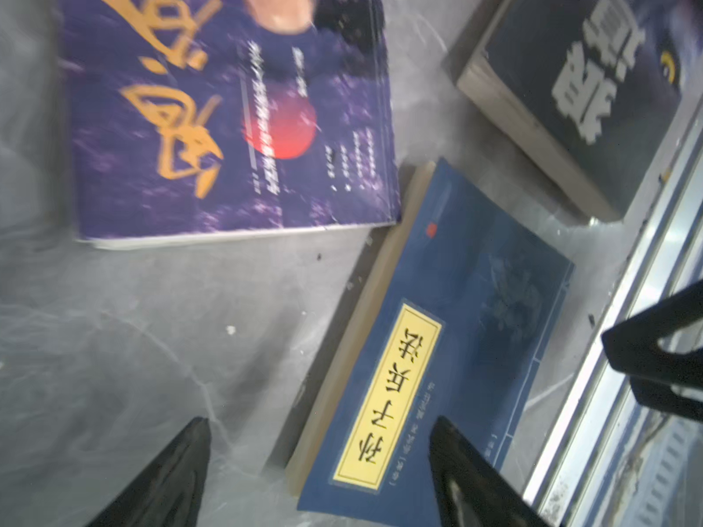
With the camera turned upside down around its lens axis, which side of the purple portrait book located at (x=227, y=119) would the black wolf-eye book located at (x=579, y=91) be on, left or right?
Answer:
left
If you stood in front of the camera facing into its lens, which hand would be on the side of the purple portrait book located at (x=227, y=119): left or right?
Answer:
right
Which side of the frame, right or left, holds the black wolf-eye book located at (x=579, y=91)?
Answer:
right
